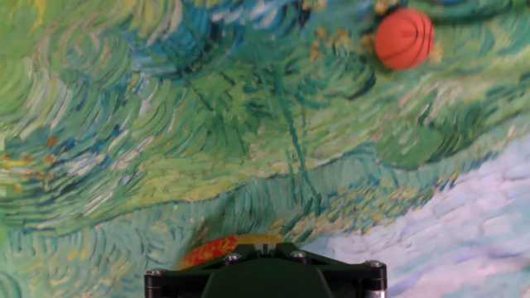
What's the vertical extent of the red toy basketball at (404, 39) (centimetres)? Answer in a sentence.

In this pose, the height of the red toy basketball at (404, 39) is 5.6 cm.

